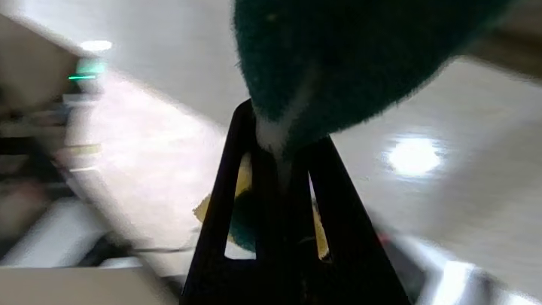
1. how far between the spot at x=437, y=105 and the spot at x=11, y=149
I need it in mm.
Straight line: 470 mm.
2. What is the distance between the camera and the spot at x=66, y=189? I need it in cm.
About 50.8 cm.
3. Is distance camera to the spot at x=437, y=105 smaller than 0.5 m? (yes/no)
Yes
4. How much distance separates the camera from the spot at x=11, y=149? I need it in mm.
The spot at x=11, y=149 sits about 532 mm away.
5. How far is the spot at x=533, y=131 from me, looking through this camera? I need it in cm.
About 23.8 cm from the camera.
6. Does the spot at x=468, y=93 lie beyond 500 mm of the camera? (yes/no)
No
